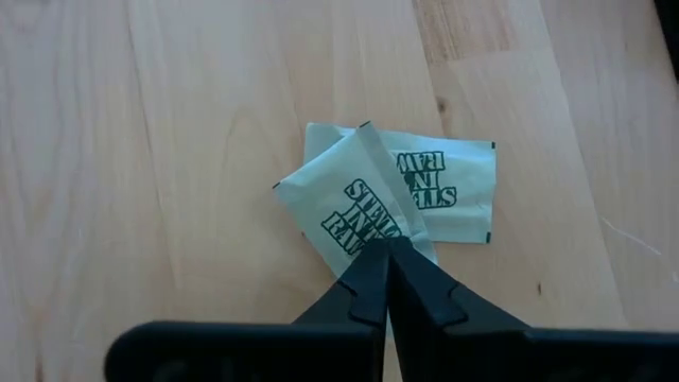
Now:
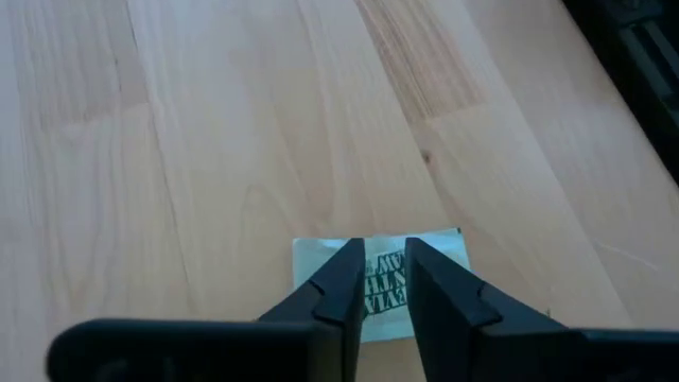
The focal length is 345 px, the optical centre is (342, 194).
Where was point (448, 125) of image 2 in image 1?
[472, 70]
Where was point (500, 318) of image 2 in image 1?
on the gripper
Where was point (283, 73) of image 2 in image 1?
out of view
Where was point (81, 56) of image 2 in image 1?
out of view
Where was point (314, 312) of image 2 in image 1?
on the gripper
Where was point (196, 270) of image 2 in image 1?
[172, 196]
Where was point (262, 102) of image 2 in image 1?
out of view
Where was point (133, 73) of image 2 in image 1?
out of view
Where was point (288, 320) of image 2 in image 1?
on the gripper
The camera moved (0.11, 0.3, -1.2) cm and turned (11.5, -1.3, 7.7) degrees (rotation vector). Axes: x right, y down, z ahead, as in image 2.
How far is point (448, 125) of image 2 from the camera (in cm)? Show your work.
Match in image 1: (472, 70)
Lens distortion: small
Corrected for the turn = (472, 70) rotated by (-11.5, 1.3, -7.7) degrees = (461, 127)
Parallax in x = 461 − 448 = 13 px
Pixels from centre = 461 − 342 = 119 px
Depth = (focal length × move right − pixels from centre × move ahead) / parallax = (345 × 0.11 − 119 × (-1.2)) / 13 = (37.95 − (-142.8)) / 13 = 180.75 / 13 = 13.9 cm
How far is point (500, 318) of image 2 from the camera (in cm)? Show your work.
Match in image 1: it moves with the camera, so can't triangulate
Depth ≈ 5.8 cm
